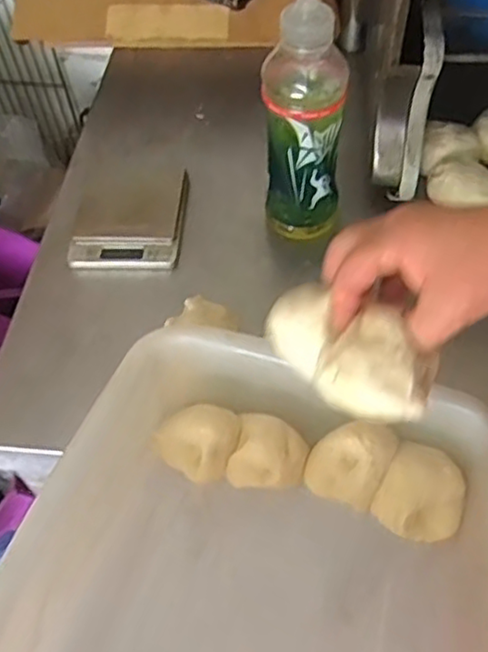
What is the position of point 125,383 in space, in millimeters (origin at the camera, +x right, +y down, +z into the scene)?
(-83, 40, 475)

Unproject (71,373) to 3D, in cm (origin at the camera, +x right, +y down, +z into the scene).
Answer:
(-14.9, 4.0, 58.6)

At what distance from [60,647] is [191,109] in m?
0.571

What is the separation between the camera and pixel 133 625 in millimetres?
443

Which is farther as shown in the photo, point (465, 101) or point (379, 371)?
point (465, 101)

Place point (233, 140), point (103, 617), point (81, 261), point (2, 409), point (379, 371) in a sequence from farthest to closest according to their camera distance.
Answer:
point (233, 140), point (81, 261), point (2, 409), point (103, 617), point (379, 371)

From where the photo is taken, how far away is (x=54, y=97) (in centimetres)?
121.8

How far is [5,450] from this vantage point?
0.558 m

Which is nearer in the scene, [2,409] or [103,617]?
[103,617]

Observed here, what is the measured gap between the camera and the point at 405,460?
18.08 inches

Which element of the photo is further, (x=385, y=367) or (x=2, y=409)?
(x=2, y=409)

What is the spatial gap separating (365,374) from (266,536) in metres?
0.191

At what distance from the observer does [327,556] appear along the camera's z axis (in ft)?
1.579

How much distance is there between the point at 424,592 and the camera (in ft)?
1.501

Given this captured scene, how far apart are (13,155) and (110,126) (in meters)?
0.356

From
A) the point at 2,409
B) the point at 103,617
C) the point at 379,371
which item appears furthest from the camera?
the point at 2,409

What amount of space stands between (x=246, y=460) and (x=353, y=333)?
14.7cm

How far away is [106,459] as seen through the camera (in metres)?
0.469

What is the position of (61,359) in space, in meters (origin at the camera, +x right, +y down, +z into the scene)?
(-0.160, 0.029, 0.594)

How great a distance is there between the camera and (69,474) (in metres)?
0.451

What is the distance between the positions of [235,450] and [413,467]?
121 millimetres

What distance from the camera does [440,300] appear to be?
1.189ft

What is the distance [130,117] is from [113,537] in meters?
0.489
